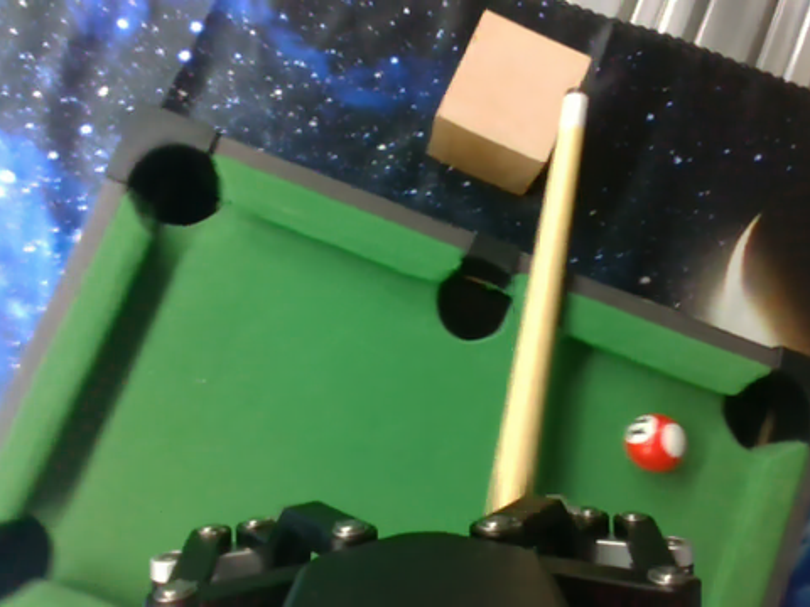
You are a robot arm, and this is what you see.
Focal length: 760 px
[request] In the real world, how long is the wooden block at 520,69 (cm)? A rough figure will do. Number only.
[reply] 8
[request] Range to the cue at 523,412 (cm)? A rough figure will do. Number only.
[reply] 32
[request] Width of the wooden block at 520,69 please. Give it in cm. A rough figure will do. Number only.
[reply] 5
[request] what's the real distance the pool ball at 655,439 to the wooden block at 520,69
Give it in cm. A rough figure will do. Number only.
[reply] 18
[request] how far away is the wooden block at 520,69 from the camera in this shot
Give it in cm. A rough figure will do. Number only.
[reply] 37
